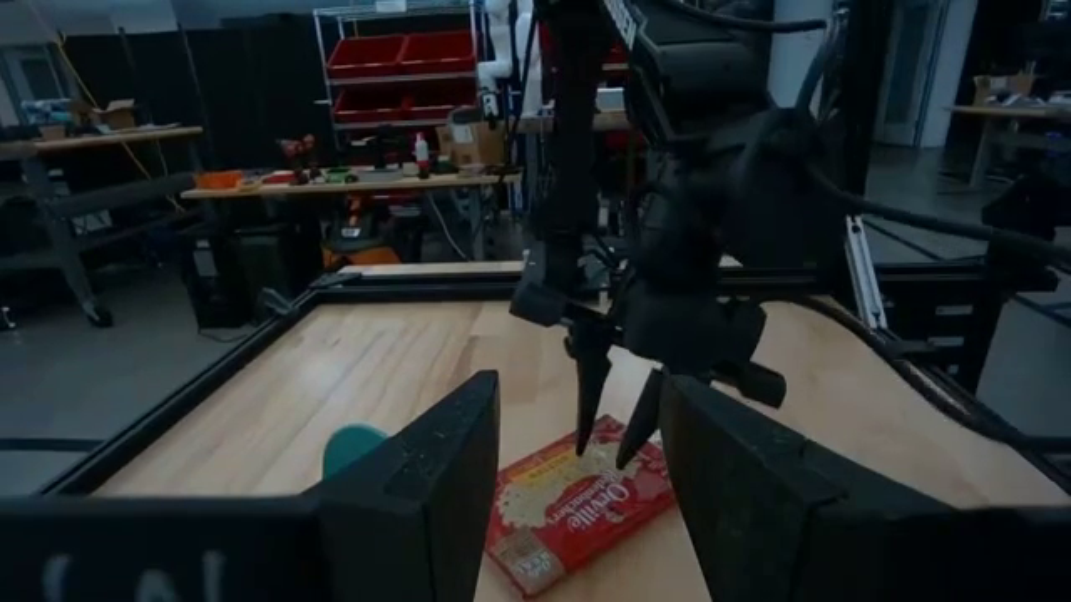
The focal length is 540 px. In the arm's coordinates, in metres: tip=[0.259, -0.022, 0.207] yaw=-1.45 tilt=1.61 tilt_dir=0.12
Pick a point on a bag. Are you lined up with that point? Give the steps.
Bag: pixel (576, 500)
Going straight down, the gripper lands: below the image
Gap right in the image ≈ 0.012 m
Gap up in the image ≈ 0.226 m
Image right, in the arm's axes = (cos(yaw), sin(yaw)) = (cos(-1.45), sin(-1.45)) = (0.121, -0.993)
Image up, in the arm's axes = (-sin(yaw), cos(yaw)) = (0.993, 0.121)
Move = gap right * image right + gap up * image up = 0.012 * (0.121, -0.993) + 0.226 * (0.993, 0.121) = (0.226, 0.015) m
New position = tip + move = (0.259, -0.022) + (0.226, 0.015) = (0.485, -0.007) m
Distance to move = sqrt(0.226^2 + 0.015^2) = 0.226 m
Lined up (within 0.02 m)? 0.226 >= 0.02, so no
